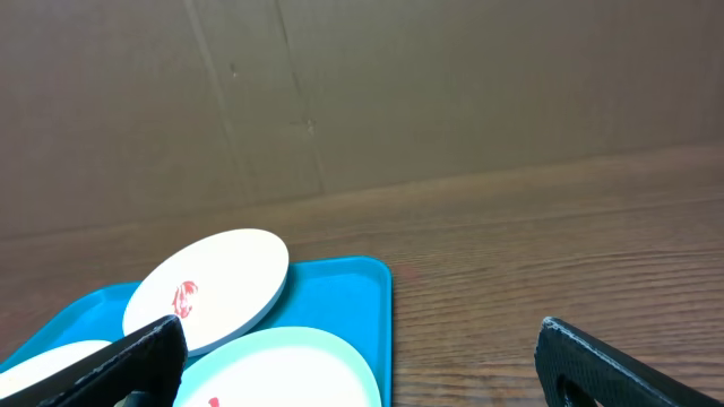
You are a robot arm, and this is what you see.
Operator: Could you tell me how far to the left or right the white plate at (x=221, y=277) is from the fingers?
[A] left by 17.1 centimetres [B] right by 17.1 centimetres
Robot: [A]
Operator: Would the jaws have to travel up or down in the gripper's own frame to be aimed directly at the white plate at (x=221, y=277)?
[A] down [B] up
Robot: [A]
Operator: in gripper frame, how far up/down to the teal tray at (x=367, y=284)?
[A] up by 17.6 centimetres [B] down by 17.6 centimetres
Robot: [B]
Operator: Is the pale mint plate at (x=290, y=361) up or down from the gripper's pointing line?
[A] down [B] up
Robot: [A]
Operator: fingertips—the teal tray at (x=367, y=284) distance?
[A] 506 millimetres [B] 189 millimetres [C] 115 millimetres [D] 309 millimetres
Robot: [D]
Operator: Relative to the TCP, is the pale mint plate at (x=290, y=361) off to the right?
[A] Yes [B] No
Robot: [B]
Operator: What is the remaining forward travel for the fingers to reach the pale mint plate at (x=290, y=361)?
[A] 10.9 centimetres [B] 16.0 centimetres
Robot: [B]
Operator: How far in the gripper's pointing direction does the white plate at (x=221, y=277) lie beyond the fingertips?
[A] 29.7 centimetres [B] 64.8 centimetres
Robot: [A]
